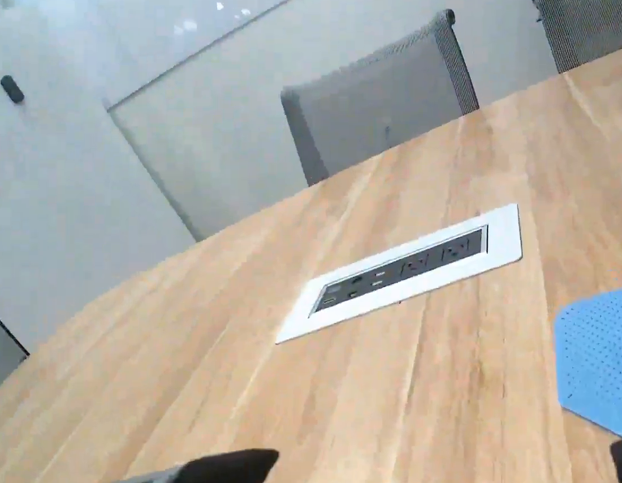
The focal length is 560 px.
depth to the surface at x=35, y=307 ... 2284 millimetres
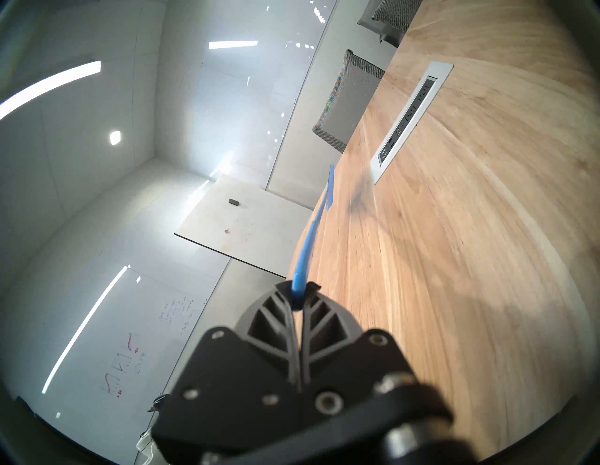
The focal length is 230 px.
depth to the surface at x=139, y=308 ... 1854 millimetres
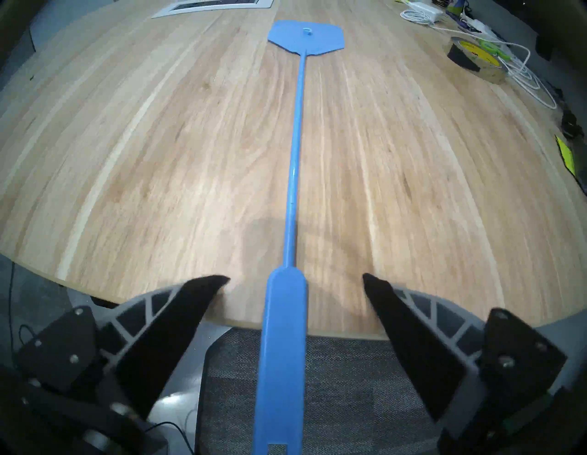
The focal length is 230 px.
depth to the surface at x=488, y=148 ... 187 millimetres
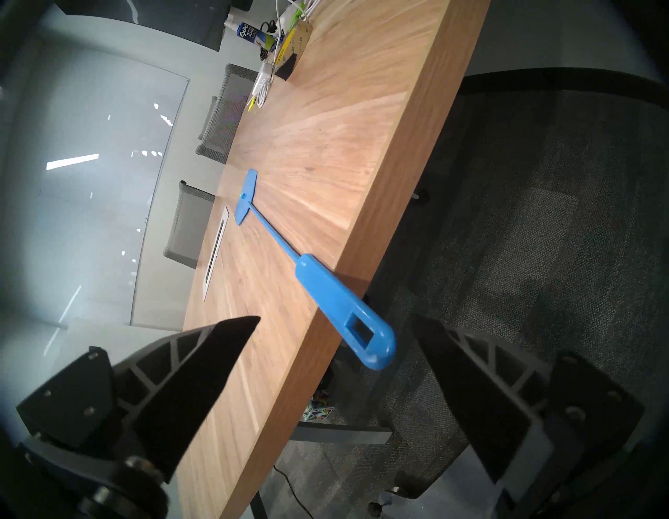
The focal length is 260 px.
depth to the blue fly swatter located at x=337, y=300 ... 139 millimetres
